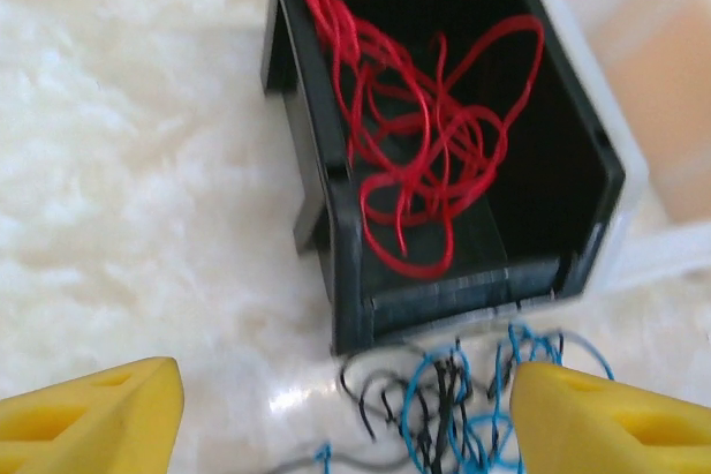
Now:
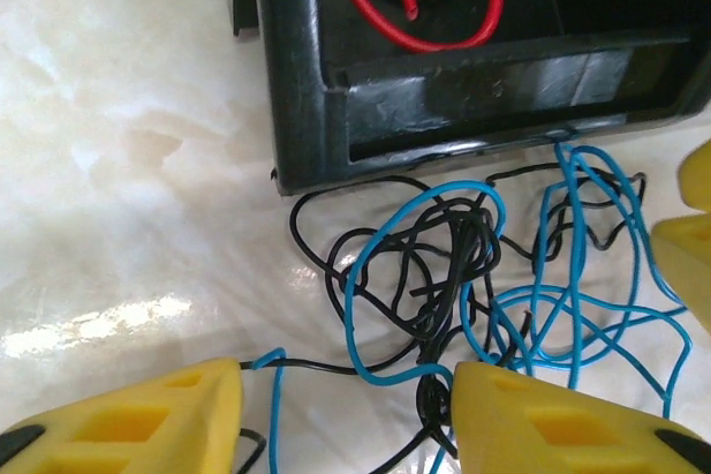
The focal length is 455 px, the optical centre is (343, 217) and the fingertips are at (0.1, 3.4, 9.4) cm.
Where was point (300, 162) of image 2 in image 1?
[346, 341]
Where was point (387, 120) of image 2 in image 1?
[393, 315]
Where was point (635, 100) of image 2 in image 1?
[537, 291]
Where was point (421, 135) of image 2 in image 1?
[412, 320]
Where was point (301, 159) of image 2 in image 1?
[347, 339]
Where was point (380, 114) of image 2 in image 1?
[389, 313]
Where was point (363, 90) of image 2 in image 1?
[381, 304]
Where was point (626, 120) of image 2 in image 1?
[531, 303]
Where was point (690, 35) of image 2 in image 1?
[560, 257]
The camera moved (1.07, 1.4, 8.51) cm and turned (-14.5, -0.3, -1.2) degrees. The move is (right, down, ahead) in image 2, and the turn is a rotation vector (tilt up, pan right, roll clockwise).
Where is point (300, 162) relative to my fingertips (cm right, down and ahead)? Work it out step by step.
Same point in image 1: (346, 341)
Lens distortion: small
With the camera's turn undone = (346, 341) rotated by (14.5, 0.3, 1.2) degrees = (347, 223)
Shift in y = 223 − 162 = 61 px
Pixels from centre = 223 − 217 = 6 px
Depth = (focal length × move down − pixels from centre × move ahead) ÷ shift = (455 × 1.4 − 6 × 8.51) ÷ 61 = (637 − 51.06) ÷ 61 = 585.94 ÷ 61 = 9.6 cm
Right of the camera = (x − centre x) × depth ÷ focal length = (300 − 343) × 9.6 ÷ 455 = -0.9 cm
Down from the camera = (y − centre y) × depth ÷ focal length = (162 − 217) × 9.6 ÷ 455 = -1.2 cm
From the fingertips = (right, down, depth) − fingertips = (-0.9, -1.2, 9.6) − (0.1, 3.4, 9.4) = (-1.0, -4.6, 0.2) cm
Is that point where the fingertips would close? no
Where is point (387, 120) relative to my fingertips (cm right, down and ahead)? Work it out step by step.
Same point in image 1: (393, 315)
Lens distortion: small
With the camera's turn undone = (393, 315) rotated by (14.5, 0.3, 1.2) degrees = (393, 199)
Shift in y = 199 − 120 = 79 px
Pixels from centre = 199 − 217 = -18 px
Depth = (focal length × move down − pixels from centre × move ahead) ÷ shift = (455 × 1.4 − (-18) × 8.51) ÷ 79 = (637 − (-153.18)) ÷ 79 = 790.18 ÷ 79 = 10.0 cm
Right of the camera = (x − centre x) × depth ÷ focal length = (387 − 343) × 10.0 ÷ 455 = 1.0 cm
Down from the camera = (y − centre y) × depth ÷ focal length = (120 − 217) × 10.0 ÷ 455 = -2.1 cm
From the fingertips = (right, down, depth) − fingertips = (1.0, -2.1, 10.0) − (0.1, 3.4, 9.4) = (0.9, -5.5, 0.6) cm
Is that point where the fingertips would close? no
